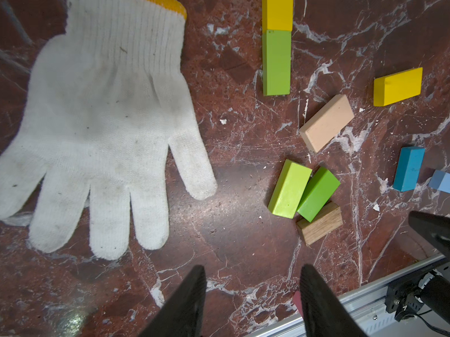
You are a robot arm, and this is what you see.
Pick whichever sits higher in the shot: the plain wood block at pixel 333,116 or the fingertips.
In the shot, the plain wood block at pixel 333,116 appears higher than the fingertips.
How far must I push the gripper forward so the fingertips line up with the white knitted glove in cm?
Along the gripper's pointing direction, the white knitted glove lies ahead of the fingertips by 8.9 cm.
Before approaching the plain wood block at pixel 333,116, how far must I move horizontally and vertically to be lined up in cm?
The horizontal and vertical correction to target the plain wood block at pixel 333,116 is 8.8 cm right and 4.2 cm up.
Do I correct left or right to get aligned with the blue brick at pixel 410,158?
The blue brick at pixel 410,158 is positioned to the gripper's right.
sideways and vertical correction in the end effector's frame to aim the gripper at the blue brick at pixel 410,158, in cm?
Aligning the claw with the blue brick at pixel 410,158 in the gripper frame takes 22.3 cm right and 2.1 cm down.
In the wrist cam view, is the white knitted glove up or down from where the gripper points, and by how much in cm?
From the hand camera's perspective, the white knitted glove is offset from the gripper centerline by 6.0 cm up.
